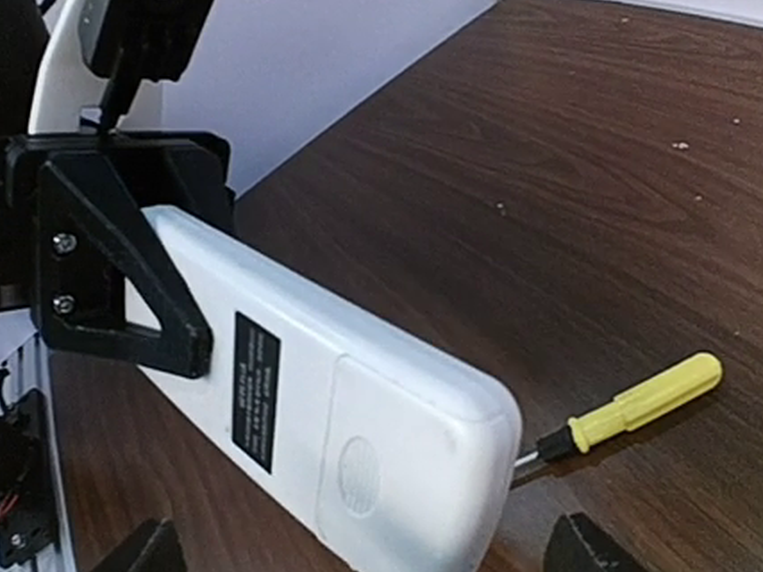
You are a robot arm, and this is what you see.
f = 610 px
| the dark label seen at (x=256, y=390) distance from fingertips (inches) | 2 |
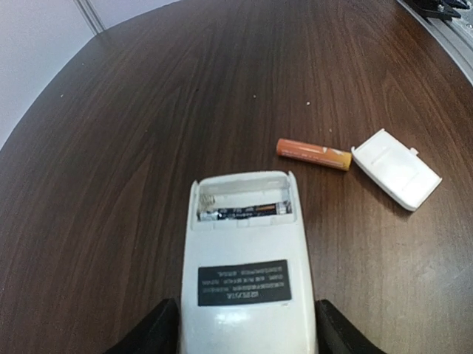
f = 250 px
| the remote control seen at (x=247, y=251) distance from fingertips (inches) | 1 |
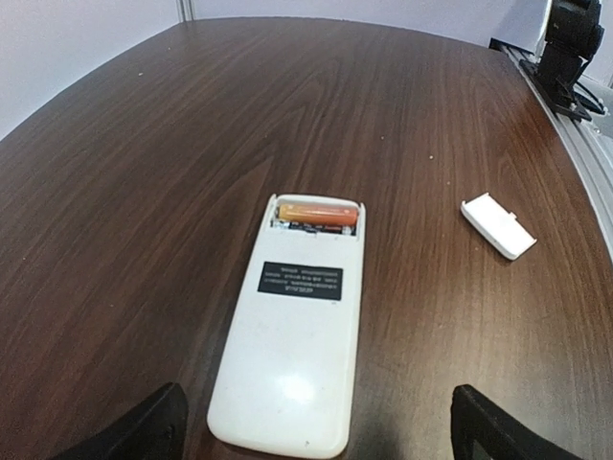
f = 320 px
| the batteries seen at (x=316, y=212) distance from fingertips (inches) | 4 |
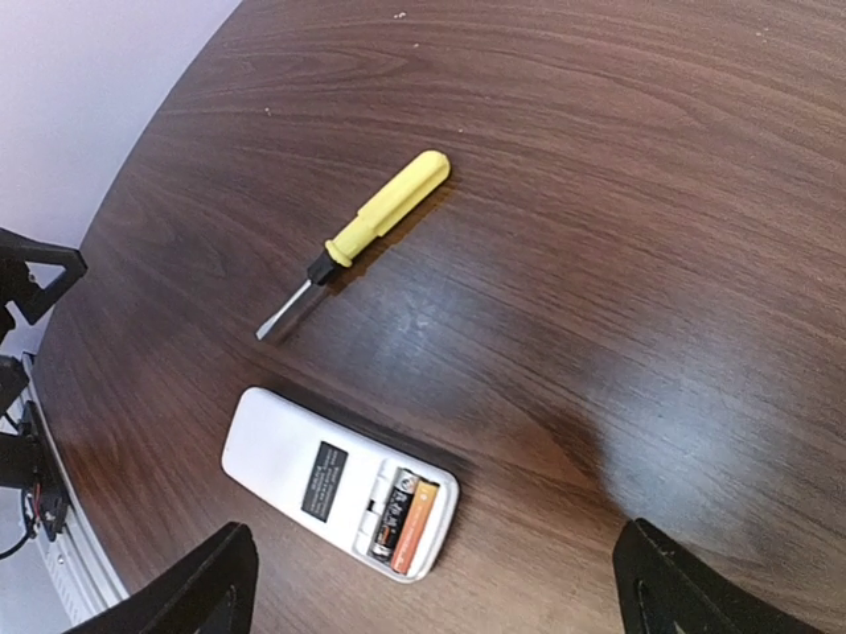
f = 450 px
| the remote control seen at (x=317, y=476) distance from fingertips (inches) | 5 |
